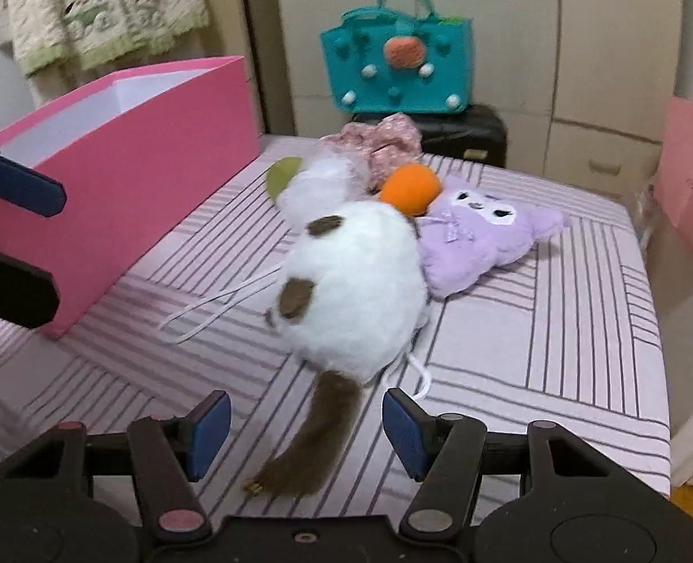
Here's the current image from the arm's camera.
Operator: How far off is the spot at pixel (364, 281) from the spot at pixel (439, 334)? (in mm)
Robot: about 74 mm
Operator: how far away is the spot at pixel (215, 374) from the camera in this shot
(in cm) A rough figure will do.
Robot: about 21 cm
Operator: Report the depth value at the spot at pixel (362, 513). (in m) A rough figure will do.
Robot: about 0.15 m
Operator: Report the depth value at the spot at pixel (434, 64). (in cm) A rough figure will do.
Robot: about 77 cm
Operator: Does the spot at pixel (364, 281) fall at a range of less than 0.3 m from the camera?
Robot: yes
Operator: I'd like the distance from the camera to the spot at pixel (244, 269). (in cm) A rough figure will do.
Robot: about 28 cm
